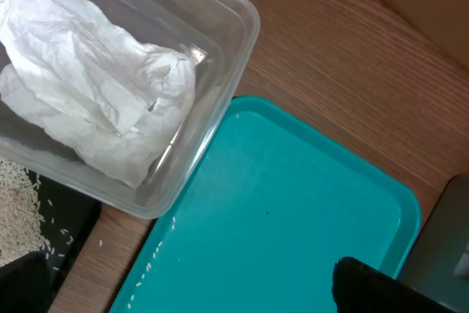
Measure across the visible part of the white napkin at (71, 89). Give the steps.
Actual size ≈ 12.0 cm
Opposite edges: (48, 133), (108, 21)
Apparent size = √((108 - 48)² + (133 - 21)²) = 127 px
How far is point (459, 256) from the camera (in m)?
0.348
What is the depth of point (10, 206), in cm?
29.4
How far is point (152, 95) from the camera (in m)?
0.277
